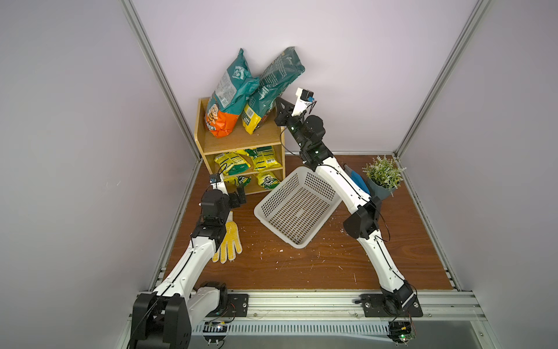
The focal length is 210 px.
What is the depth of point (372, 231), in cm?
64.6
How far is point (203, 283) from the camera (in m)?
0.674
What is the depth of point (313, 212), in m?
0.988
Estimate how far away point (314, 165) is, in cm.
66.3
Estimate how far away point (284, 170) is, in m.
0.969
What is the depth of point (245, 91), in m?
0.722
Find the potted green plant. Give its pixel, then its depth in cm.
(384, 176), 91.4 cm
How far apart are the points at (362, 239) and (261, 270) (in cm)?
42.8
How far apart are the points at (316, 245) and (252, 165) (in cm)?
44.5
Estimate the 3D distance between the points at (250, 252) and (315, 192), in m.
0.413
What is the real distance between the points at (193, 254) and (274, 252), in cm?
41.6
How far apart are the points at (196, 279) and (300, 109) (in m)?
0.559
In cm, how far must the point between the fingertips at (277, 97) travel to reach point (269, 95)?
3.1
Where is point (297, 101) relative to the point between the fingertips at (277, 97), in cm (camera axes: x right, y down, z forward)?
6.7, 3.5, -6.7
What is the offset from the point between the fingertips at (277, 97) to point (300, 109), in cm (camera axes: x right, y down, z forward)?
7.7, 6.0, -6.0
